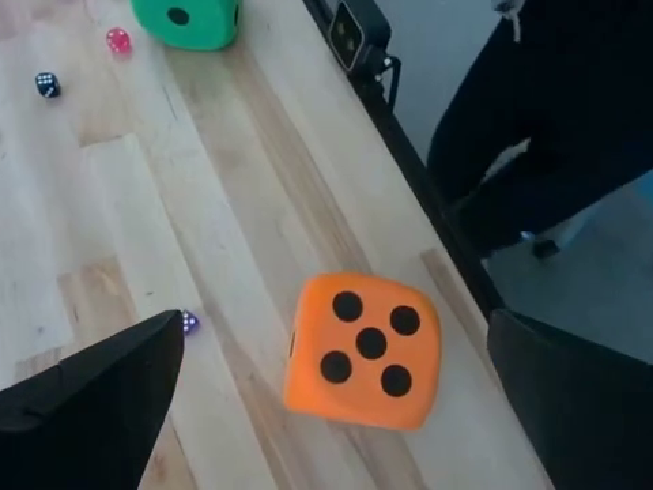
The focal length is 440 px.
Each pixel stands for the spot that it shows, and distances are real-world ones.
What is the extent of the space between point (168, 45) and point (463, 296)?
1.055ft

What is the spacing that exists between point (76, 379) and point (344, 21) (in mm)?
358

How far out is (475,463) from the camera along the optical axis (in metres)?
0.303

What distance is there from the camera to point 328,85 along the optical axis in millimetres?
385

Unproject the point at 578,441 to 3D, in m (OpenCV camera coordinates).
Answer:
(0.045, 0.035, 0.080)

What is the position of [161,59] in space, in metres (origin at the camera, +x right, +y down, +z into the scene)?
(-0.141, -0.159, 0.367)

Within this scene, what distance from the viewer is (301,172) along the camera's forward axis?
0.353 meters

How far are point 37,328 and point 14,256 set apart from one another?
0.056 m

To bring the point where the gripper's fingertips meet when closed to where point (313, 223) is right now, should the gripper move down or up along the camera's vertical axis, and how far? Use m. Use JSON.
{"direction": "up", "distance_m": 0.036}

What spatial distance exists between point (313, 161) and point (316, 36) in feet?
0.424

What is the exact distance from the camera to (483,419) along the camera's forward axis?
0.314 metres

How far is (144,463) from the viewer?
85 mm

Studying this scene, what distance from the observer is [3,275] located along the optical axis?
290 mm

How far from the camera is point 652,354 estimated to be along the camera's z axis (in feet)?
4.133

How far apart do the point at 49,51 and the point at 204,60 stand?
0.422 ft

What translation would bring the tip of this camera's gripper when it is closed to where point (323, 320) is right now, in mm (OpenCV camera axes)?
(-5, 20, 127)

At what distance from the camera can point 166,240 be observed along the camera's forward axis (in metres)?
0.317

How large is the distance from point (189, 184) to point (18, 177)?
0.417ft

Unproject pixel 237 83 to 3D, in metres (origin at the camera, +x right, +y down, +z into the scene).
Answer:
(-0.076, -0.137, 0.371)

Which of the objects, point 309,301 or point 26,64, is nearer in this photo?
point 309,301

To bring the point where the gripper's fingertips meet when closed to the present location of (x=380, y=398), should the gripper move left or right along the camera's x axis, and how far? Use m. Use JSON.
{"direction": "right", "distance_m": 0.024}

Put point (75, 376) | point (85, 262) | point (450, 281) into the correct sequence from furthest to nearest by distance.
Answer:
1. point (450, 281)
2. point (85, 262)
3. point (75, 376)

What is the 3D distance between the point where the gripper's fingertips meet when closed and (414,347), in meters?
0.141

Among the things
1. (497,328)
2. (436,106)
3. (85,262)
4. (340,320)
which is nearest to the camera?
(497,328)

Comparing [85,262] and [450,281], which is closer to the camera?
[85,262]

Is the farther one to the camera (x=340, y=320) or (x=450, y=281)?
(x=450, y=281)

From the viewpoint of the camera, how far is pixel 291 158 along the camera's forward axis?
355mm
